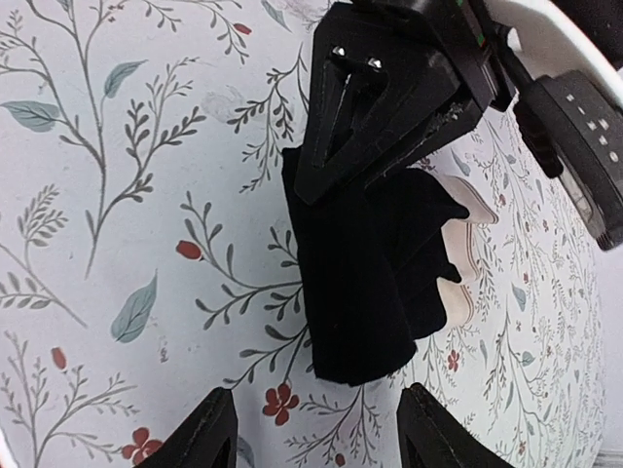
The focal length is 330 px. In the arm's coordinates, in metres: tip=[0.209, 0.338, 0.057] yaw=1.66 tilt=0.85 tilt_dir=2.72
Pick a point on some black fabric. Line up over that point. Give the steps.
Black fabric: at (371, 248)
Spot straight below the gripper: (264, 380)
Gap right in the image ≈ 0.032 m
Gap up in the image ≈ 0.053 m
Image right, in the arm's axes = (cos(yaw), sin(yaw)) = (cos(1.66), sin(1.66)) = (-0.089, 0.996)
Image up, in the arm's axes = (-sin(yaw), cos(yaw)) = (-0.996, -0.089)
Move = gap right × image right + gap up × image up = 0.032 × (-0.089, 0.996) + 0.053 × (-0.996, -0.089) = (-0.056, 0.027) m
Target = tip + move = (0.209, 0.338) + (-0.056, 0.027) = (0.153, 0.365) m
Distance to move = √((-0.056)² + 0.027²) = 0.062 m
Lined up to begin with (within 0.02 m)? 0.062 ≥ 0.02, so no
